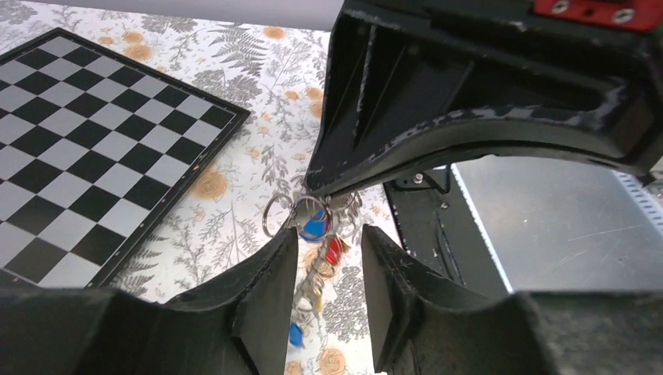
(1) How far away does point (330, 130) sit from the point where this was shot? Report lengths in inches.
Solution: 5.8
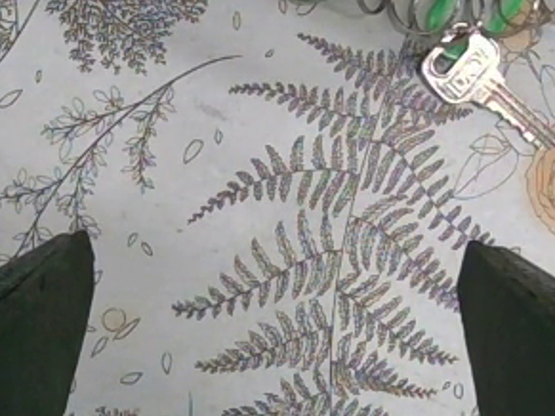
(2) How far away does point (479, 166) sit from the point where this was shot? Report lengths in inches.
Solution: 10.6
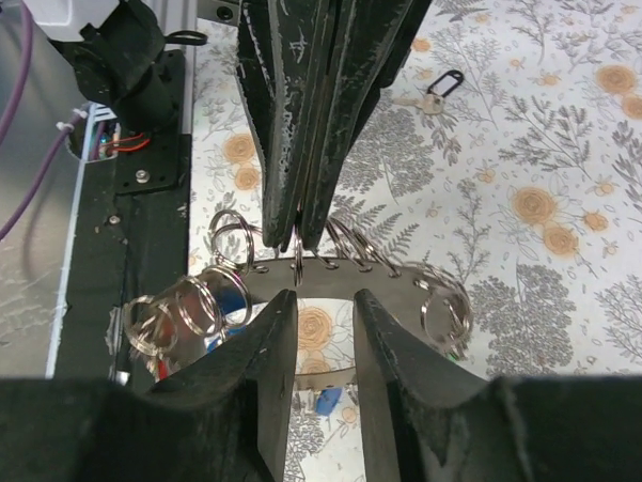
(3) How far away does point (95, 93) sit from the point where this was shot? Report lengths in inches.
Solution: 17.2
